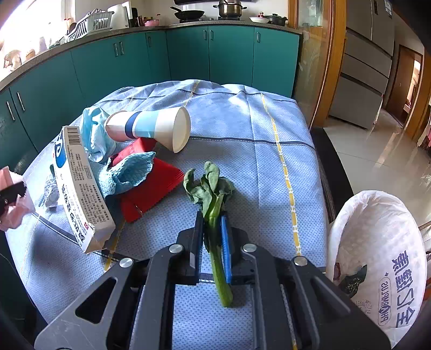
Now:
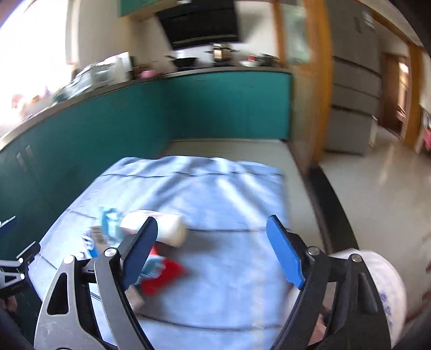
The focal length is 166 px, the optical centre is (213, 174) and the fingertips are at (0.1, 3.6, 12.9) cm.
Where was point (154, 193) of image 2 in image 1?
[152, 106]
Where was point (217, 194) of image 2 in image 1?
[229, 108]
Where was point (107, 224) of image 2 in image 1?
[90, 131]
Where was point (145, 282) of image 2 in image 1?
[125, 196]
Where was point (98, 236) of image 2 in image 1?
[73, 137]
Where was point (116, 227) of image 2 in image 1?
[99, 128]
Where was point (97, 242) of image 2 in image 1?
[69, 142]
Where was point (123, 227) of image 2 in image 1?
[108, 124]
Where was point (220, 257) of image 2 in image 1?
[235, 166]
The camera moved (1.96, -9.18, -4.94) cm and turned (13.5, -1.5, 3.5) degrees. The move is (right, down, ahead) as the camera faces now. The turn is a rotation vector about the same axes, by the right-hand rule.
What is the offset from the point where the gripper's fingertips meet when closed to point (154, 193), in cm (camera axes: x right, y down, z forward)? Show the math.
In image 1: (152, 106)
Lens distortion: too large to triangulate
Depth ≈ 35.3 cm
Right of the camera ≈ -13.1 cm
Down from the camera ≈ 4.2 cm
From the fingertips = (right, down, depth) - fingertips = (-13.1, 4.2, 35.3) - (0.1, 3.6, 12.9) = (-13.2, 0.6, 22.4) cm
Between the fingers? no
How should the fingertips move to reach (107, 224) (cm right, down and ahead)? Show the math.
In image 1: (90, 131)
Lens distortion: too large to triangulate
Depth ≈ 23.3 cm
Right of the camera ≈ -18.1 cm
Down from the camera ≈ 8.5 cm
From the fingertips = (right, down, depth) - fingertips = (-18.1, 8.5, 23.3) - (0.1, 3.6, 12.9) = (-18.2, 4.9, 10.4) cm
Between the fingers? no
